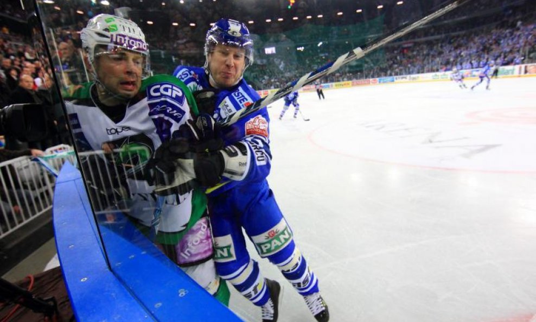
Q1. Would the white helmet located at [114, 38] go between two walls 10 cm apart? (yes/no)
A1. No.

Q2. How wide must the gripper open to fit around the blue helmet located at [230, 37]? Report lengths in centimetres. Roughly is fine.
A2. 23 cm.

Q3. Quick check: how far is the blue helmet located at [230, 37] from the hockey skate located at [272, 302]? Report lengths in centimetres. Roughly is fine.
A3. 179 cm.

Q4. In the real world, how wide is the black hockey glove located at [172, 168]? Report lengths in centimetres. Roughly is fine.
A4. 21 cm.

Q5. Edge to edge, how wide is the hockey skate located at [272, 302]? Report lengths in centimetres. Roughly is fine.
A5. 9 cm.

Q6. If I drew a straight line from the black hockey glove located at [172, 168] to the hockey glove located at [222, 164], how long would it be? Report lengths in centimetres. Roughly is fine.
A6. 24 cm.

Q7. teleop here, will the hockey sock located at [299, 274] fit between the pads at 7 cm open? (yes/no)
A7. No.

